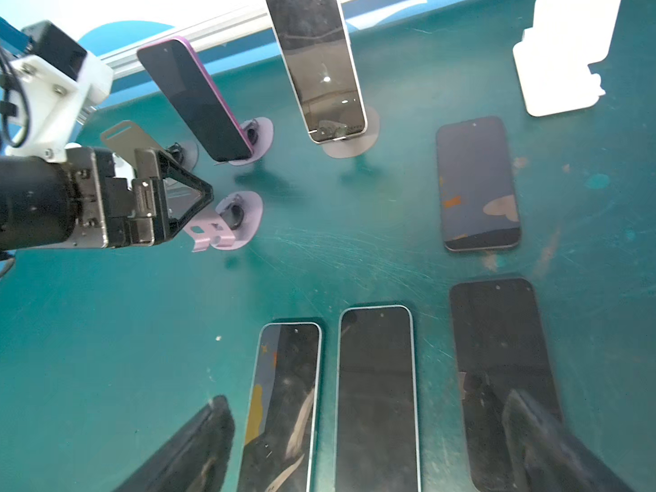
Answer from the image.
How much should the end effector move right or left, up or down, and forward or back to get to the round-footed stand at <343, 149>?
left 0.021 m, up 0.005 m, forward 0.342 m
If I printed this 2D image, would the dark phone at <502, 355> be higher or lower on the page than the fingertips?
higher
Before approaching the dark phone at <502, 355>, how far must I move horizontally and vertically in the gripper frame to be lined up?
right 0.115 m, down 0.102 m
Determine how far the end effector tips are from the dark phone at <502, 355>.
0.192 m
